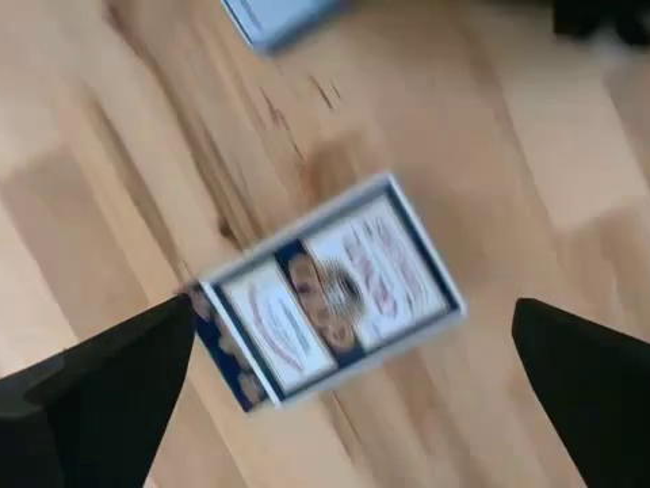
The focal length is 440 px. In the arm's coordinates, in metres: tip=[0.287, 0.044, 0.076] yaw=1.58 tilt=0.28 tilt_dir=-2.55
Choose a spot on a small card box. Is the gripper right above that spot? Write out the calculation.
Small card box: at (325, 288)
Spot straight below the gripper: (367, 270)
Offset right in the image ≈ -0.017 m
Offset up in the image ≈ -0.007 m
Image right, in the arm's axes = (cos(yaw), sin(yaw)) = (cos(1.58), sin(1.58)) = (-0.009, 1.000)
Image up, in the arm's axes = (-sin(yaw), cos(yaw)) = (-1.000, -0.009)
Move = offset right · image right + offset up · image up = -0.017 · (-0.009, 1.000) + (-0.007) · (-1.000, -0.009) = (0.007, -0.017) m
Goal = tip + move = (0.287, 0.044) + (0.007, -0.017) = (0.294, 0.027) m
Distance to move = √(0.007² + (-0.017)²) = 0.018 m
Lined up (within 0.02 m)? 0.018 < 0.02, so yes
